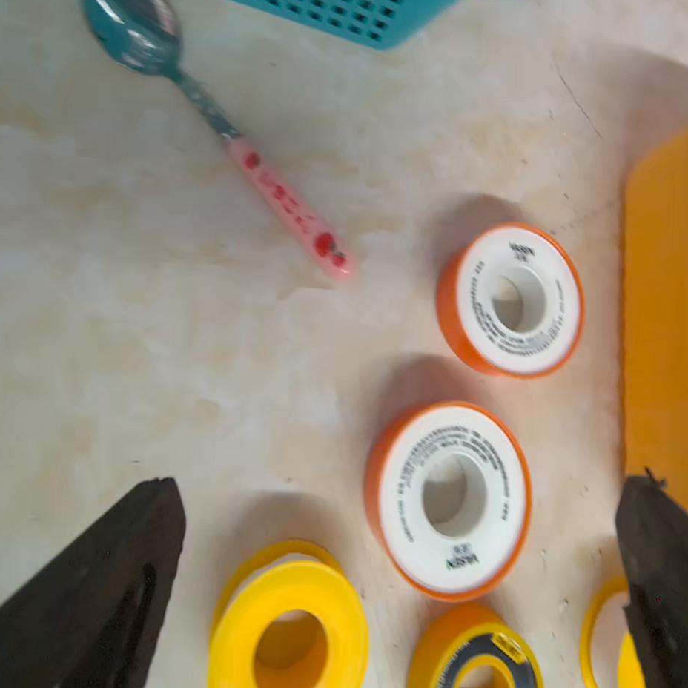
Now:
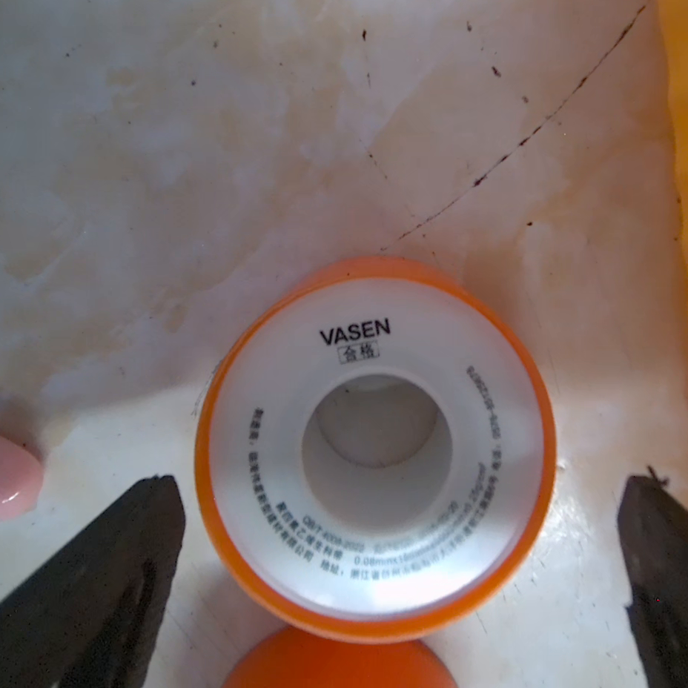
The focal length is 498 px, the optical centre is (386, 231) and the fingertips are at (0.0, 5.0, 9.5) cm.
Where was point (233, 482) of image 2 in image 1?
[464, 287]
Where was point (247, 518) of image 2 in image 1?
[467, 305]
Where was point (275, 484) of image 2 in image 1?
[480, 294]
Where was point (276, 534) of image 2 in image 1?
[475, 316]
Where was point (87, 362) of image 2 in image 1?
[382, 233]
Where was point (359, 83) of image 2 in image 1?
[519, 177]
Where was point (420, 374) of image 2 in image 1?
[540, 275]
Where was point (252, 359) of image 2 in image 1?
[483, 243]
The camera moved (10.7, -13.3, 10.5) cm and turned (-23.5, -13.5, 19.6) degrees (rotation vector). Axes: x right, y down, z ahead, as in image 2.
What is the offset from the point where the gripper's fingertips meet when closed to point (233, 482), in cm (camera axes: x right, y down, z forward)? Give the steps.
Match in image 1: (464, 287)
Lens distortion: small
Corrected for the turn = (464, 287) rotated by (23.5, 13.5, -19.6) degrees = (577, 21)
Shift in y = 21 - 482 = -461 px
Pixels from centre = 21 - 231 = -210 px
Depth = (focal length * move down - pixels from centre * move ahead) / shift = (498 * (-13.3) - (-210) * 10.5) / (-461) = (-6623.4 - (-2205)) / (-461) = -4418.4 / (-461) = 9.6 cm
Right of the camera ~ -2.9 cm
Down from the camera ~ 4.5 cm
From the fingertips = (right, down, depth) - fingertips = (-2.9, 4.5, 9.6) - (0.0, 5.0, 9.5) = (-2.9, -0.5, 0.1) cm
Would closing now pinch that exact spot? maybe
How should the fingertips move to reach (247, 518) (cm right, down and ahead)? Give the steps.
Match in image 1: (467, 305)
Lens distortion: small
Corrected for the turn = (467, 305) rotated by (23.5, 13.5, -19.6) degrees = (585, 40)
Shift in y = 40 - 518 = -478 px
Pixels from centre = 40 - 231 = -191 px
Depth = (focal length * move down - pixels from centre * move ahead) / shift = (498 * (-13.3) - (-191) * 10.5) / (-478) = (-6623.4 - (-2005.5)) / (-478) = -4617.9 / (-478) = 9.7 cm
Right of the camera ~ -2.7 cm
Down from the camera ~ 5.2 cm
From the fingertips = (right, down, depth) - fingertips = (-2.7, 5.2, 9.7) - (0.0, 5.0, 9.5) = (-2.7, 0.2, 0.2) cm
Would closing now pinch that exact spot? maybe
